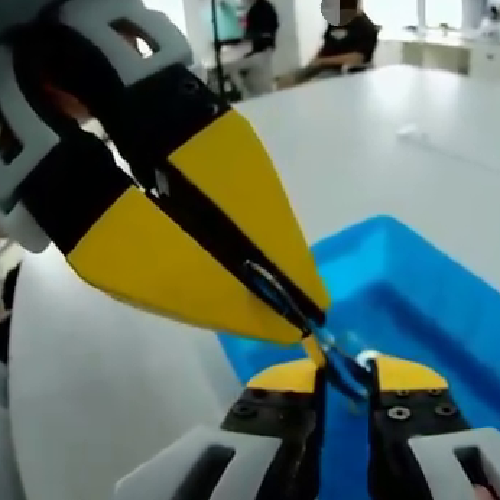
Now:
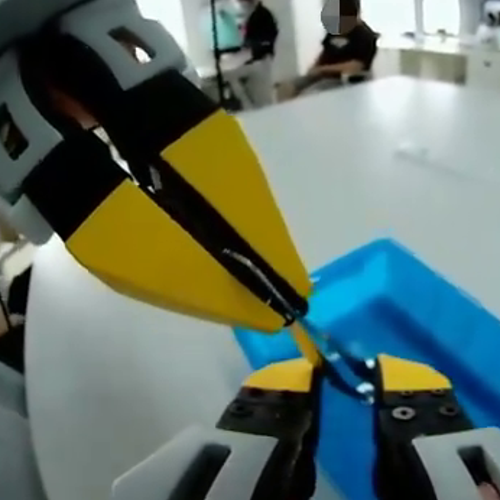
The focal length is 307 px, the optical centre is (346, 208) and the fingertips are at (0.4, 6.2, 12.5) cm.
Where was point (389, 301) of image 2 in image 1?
[389, 287]
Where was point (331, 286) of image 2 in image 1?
[324, 267]
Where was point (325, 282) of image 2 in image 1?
[318, 262]
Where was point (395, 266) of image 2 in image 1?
[395, 247]
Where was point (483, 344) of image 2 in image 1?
[493, 333]
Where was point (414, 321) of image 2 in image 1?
[415, 309]
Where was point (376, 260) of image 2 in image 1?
[374, 239]
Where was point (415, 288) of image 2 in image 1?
[418, 271]
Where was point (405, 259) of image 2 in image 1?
[407, 239]
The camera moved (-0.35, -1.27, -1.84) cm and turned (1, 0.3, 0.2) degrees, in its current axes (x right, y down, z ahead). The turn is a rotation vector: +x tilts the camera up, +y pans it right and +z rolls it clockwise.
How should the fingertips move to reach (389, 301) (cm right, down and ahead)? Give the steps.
In image 1: (389, 287)
Lens distortion: small
Corrected for the turn = (389, 287) rotated by (-1, -0.3, -0.2) degrees = (388, 293)
Parallax in y = 293 - 301 = -8 px, too small to triangulate
Depth ≈ 22.5 cm
Right of the camera ≈ 3.3 cm
Down from the camera ≈ 7.1 cm
From the fingertips = (right, down, depth) - fingertips = (3.3, 7.1, 22.5) - (0.4, 6.2, 12.5) = (2.9, 0.9, 10.0) cm
Between the fingers? no
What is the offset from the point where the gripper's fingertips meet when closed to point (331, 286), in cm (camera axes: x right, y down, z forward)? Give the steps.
In image 1: (324, 267)
Lens distortion: too large to triangulate
Depth ≈ 20.2 cm
Right of the camera ≈ -1.0 cm
Down from the camera ≈ 5.3 cm
From the fingertips = (right, down, depth) - fingertips = (-1.0, 5.3, 20.2) - (0.4, 6.2, 12.5) = (-1.4, -0.9, 7.7) cm
Between the fingers? no
